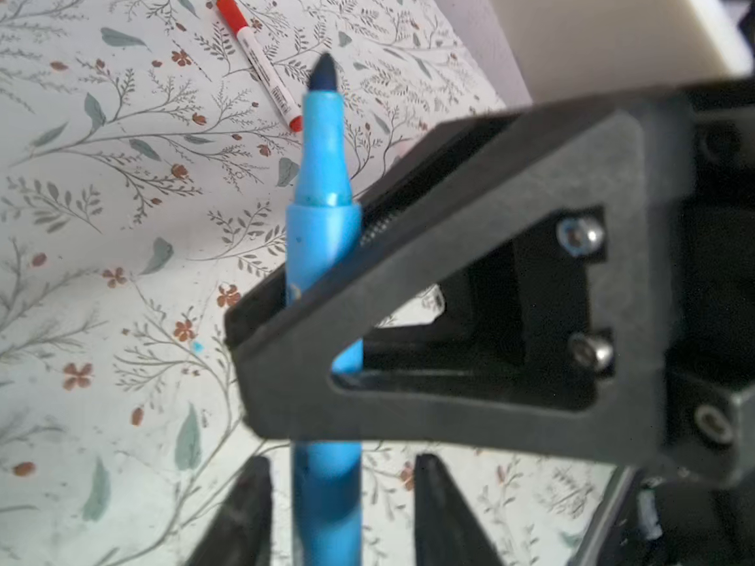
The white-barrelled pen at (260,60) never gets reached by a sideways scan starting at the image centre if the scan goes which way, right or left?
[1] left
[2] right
[2]
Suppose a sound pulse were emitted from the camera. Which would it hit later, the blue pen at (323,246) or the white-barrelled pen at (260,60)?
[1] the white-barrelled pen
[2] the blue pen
[1]
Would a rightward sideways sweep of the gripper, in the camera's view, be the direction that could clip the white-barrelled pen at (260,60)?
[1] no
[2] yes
[1]
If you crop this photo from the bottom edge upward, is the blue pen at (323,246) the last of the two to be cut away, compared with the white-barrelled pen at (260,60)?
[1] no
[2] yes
[1]
